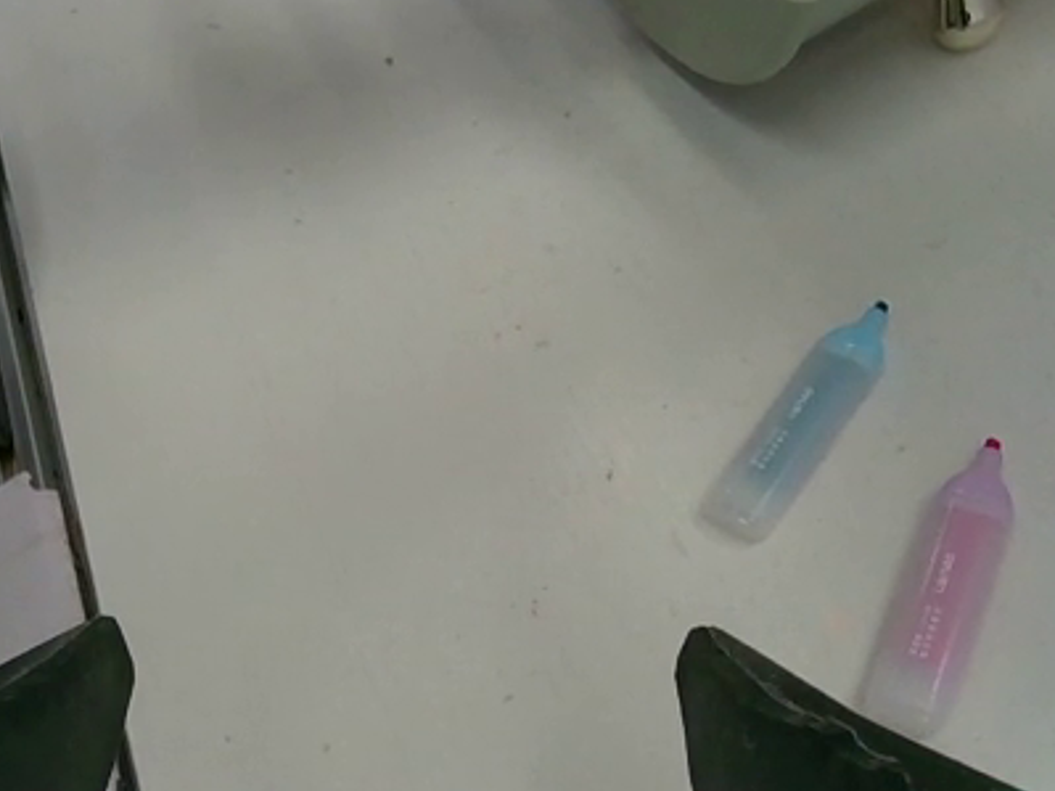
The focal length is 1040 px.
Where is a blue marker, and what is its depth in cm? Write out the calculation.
Position in the image: (789, 445)
Edges: (779, 399), (835, 439)
Span in pixels = √((835 - 779)² + (439 - 399)²) = 69 px
True span ≈ 2.3 cm
Depth = focal length × true span / span in pixels = 1040 × 2.3 / 69 = 34.7 cm
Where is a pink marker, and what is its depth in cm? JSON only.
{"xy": [934, 617], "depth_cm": 31.4}
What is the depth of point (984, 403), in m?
0.352
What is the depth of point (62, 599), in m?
0.415
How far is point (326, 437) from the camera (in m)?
0.419
